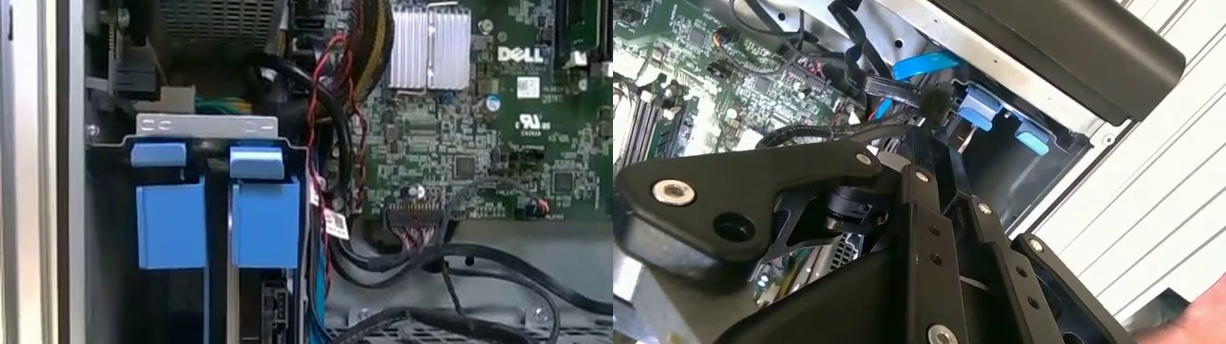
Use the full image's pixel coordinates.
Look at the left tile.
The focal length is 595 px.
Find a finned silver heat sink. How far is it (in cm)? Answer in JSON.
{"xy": [431, 48], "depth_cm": 31.6}
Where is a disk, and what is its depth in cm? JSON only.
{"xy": [265, 222], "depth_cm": 18.3}
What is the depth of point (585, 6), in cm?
30.6
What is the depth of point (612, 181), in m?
0.34
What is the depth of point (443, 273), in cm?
32.1
